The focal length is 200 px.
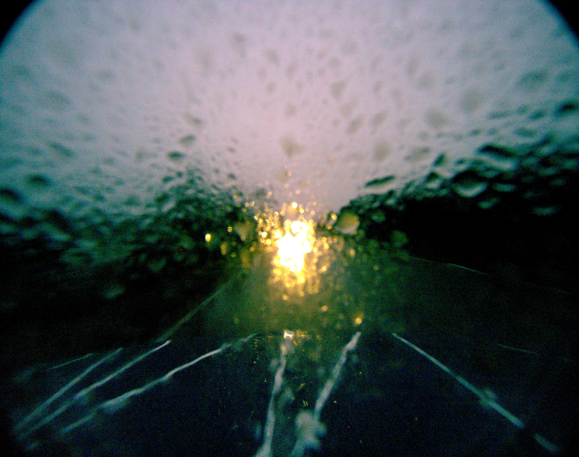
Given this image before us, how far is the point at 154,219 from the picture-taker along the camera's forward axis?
1365 centimetres

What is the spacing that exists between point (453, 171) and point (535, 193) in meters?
8.54

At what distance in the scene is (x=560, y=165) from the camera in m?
8.63

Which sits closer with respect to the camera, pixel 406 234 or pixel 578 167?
pixel 578 167

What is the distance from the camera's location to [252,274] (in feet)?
25.6

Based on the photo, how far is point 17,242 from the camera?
52.0 feet

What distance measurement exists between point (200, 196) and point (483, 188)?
1869cm

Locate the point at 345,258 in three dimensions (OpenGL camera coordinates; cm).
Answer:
(295, -151, -1085)

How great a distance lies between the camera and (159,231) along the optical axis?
150ft

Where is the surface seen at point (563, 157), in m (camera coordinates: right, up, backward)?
(11.16, 3.01, -8.31)

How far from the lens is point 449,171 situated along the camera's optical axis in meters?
14.9

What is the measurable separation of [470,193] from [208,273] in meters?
16.4

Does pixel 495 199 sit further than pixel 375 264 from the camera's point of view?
Yes

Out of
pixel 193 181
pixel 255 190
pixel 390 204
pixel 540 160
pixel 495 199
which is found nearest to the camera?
pixel 540 160

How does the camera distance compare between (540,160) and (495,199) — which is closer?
(540,160)

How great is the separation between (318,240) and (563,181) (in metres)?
19.3

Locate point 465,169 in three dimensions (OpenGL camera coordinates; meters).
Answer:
(11.43, 4.00, -13.29)

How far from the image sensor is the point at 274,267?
8.91m

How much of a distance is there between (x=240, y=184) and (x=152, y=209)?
13811mm

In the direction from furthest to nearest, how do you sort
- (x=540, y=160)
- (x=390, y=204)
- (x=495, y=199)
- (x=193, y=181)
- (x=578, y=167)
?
1. (x=390, y=204)
2. (x=193, y=181)
3. (x=495, y=199)
4. (x=540, y=160)
5. (x=578, y=167)

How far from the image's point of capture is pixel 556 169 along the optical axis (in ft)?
28.6

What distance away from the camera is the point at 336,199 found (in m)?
2.58

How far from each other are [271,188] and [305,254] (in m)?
53.0
